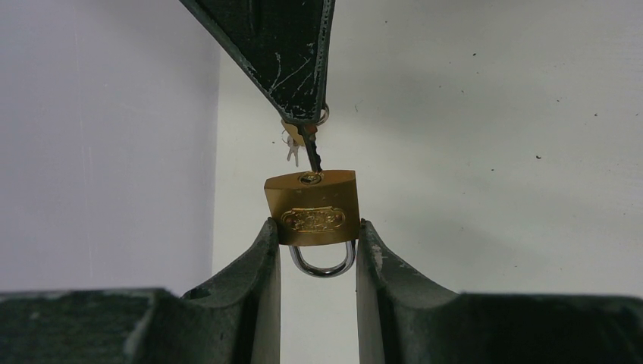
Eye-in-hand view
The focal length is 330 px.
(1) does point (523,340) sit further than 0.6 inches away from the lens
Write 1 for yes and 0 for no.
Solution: 1
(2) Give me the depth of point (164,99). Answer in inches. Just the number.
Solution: 25.6
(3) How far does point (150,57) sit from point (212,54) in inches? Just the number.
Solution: 4.7
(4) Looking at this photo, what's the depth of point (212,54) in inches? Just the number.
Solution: 26.9
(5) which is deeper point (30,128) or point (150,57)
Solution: point (150,57)
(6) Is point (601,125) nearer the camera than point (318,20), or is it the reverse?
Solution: point (318,20)
